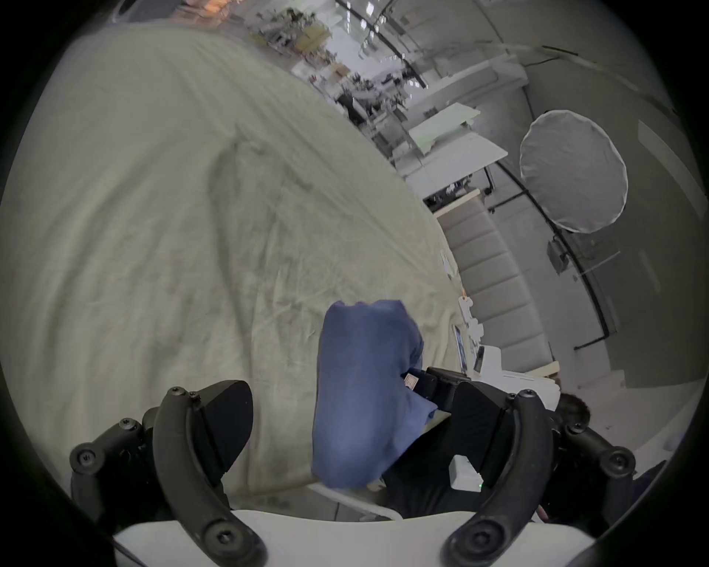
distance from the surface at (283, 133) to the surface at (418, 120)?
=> 601.1 centimetres
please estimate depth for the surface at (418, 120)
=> 430.5 centimetres
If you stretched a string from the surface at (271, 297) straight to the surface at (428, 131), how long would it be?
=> 445.8 centimetres
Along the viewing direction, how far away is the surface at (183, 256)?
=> 11.8 centimetres
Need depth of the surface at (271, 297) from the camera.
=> 16.9 centimetres
